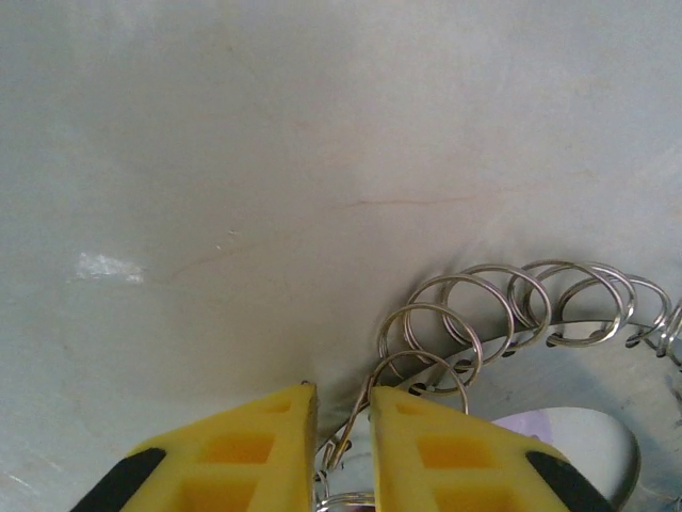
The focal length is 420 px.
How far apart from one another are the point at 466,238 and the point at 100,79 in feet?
0.24

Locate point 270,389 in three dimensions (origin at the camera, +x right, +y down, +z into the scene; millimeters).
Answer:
(-16, 31, 98)

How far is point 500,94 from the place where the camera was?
0.08 meters

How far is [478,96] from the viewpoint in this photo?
79 mm

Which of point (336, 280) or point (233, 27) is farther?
point (336, 280)

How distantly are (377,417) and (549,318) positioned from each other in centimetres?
4.7

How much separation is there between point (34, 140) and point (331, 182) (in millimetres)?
51

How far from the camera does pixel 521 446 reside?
66 mm

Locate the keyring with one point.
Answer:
[513,308]

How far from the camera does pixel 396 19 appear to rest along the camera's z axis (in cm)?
7.1

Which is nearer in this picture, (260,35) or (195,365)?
(260,35)

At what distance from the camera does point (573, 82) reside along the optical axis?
0.267ft

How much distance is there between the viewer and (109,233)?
0.254ft

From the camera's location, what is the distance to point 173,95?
70mm

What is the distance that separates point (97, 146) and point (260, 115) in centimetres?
2.8

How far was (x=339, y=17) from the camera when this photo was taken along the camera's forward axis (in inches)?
2.74

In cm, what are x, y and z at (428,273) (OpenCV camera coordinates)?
(2.0, 0.4, 9.3)
